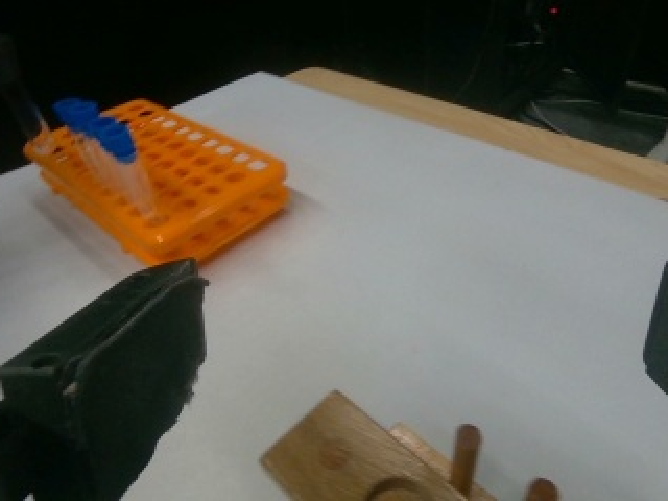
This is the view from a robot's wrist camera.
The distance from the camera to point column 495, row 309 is 0.289 m.
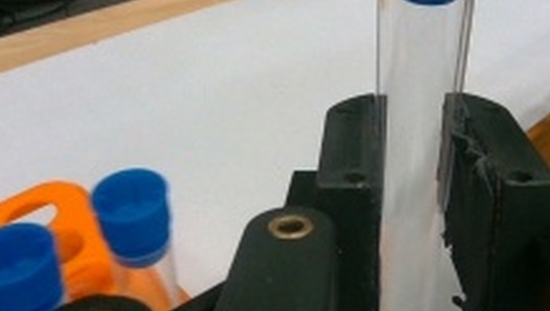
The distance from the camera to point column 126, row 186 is 0.130 m.
